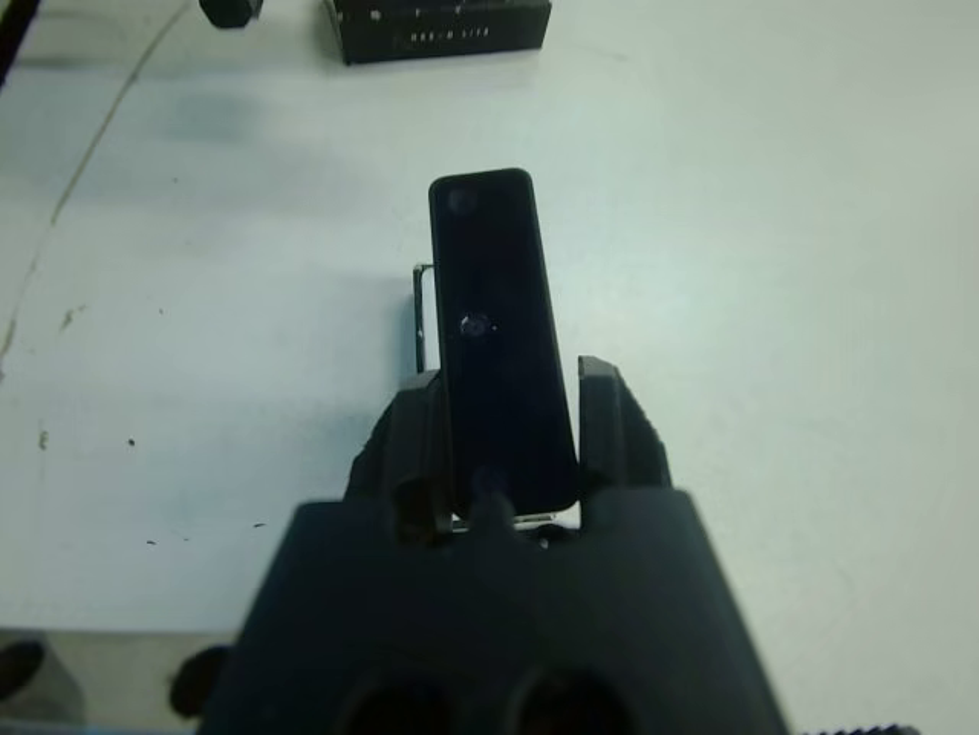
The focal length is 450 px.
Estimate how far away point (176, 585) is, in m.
0.166
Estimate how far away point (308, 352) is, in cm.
19.9
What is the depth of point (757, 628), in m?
0.200
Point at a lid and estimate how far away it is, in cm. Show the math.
Location: (445, 28)
Edges: (337, 32), (545, 32)
Size in pixels = 545 - 337 = 208 px
True size ≈ 11.8 cm
Distance from the camera = focal length * true size / size in pixels = 450 * 11.8 / 208 = 25.5 cm
